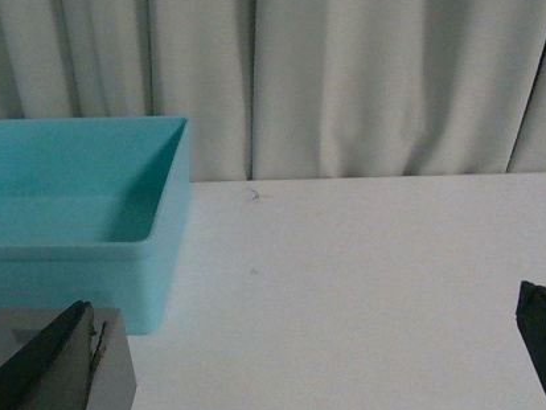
- estimated depth of point (x=58, y=57): 56 centimeters.
- point (x=163, y=105) camera range: 59 centimeters.
- point (x=321, y=122) depth from viewpoint: 61 centimeters.
- range point (x=39, y=52) to point (x=288, y=93): 27 centimeters.
